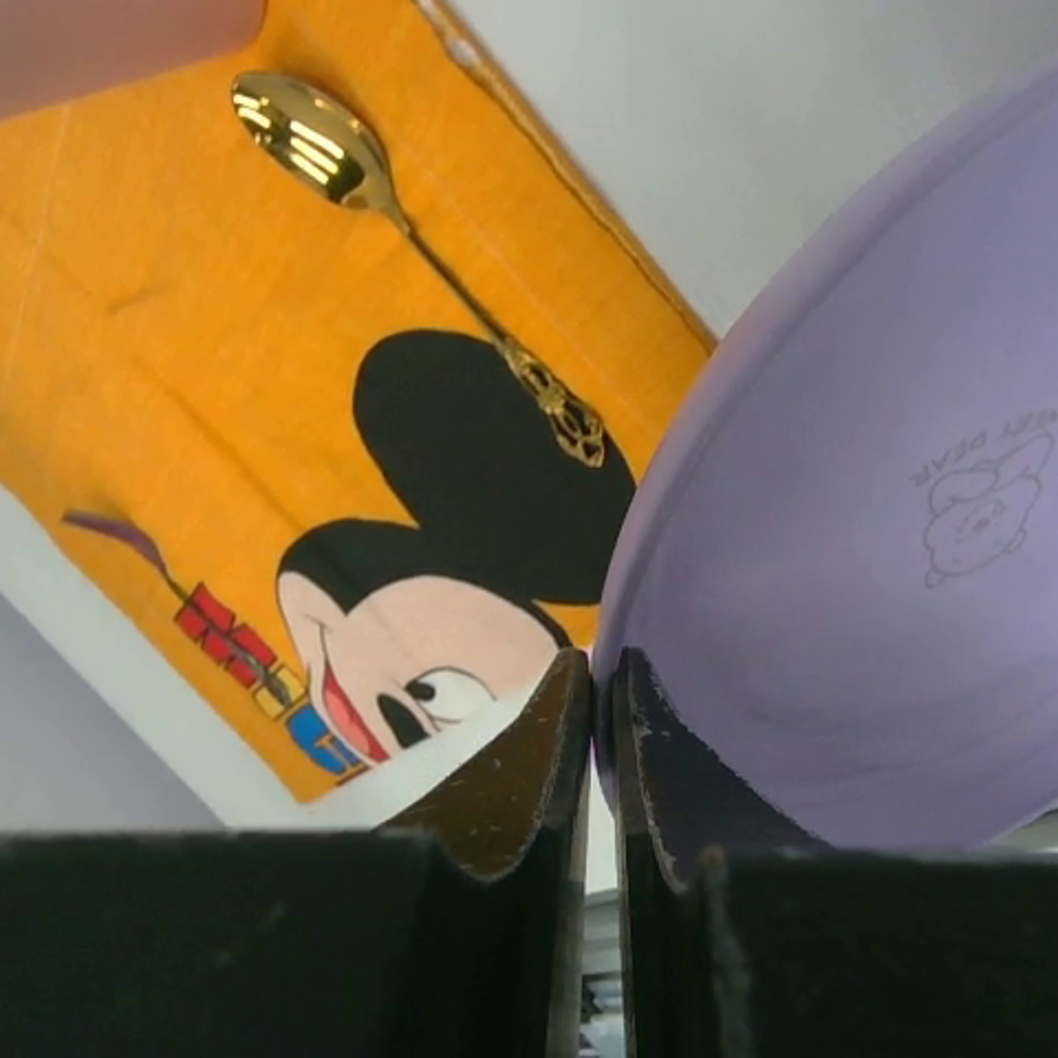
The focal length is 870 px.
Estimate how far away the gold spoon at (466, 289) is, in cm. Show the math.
Actual size ≈ 19.0 cm
Edge pixels: (250, 73), (603, 425)
Apparent size = √((603 - 250)² + (425 - 73)²) = 499 px
Distance from the camera = focal length × actual size / apparent size = 870 × 19.0 / 499 = 33.1 cm
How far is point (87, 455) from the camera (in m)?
0.579
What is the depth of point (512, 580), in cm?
44.2
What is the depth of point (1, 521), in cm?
71.1
